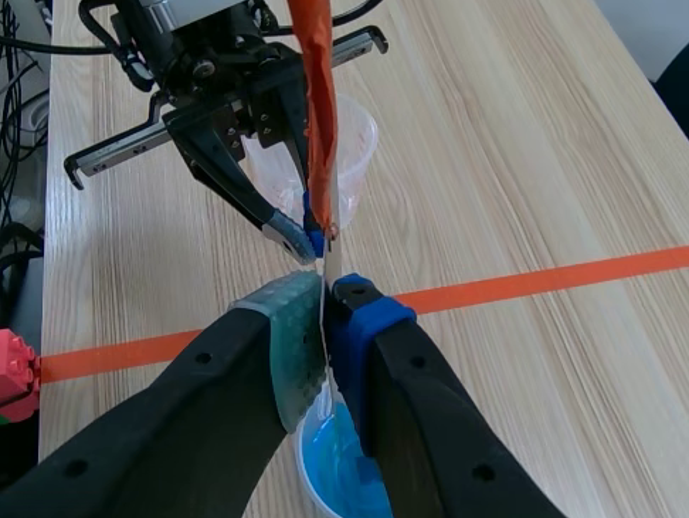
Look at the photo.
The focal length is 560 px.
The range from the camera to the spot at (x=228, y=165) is 0.27 meters.
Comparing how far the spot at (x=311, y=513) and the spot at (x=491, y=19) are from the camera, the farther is the spot at (x=491, y=19).
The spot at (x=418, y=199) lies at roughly 0.49 meters from the camera.
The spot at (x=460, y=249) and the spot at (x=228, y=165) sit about 0.25 meters from each other.
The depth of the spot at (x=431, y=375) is 0.09 meters.
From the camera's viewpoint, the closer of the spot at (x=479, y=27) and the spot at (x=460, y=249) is the spot at (x=460, y=249).
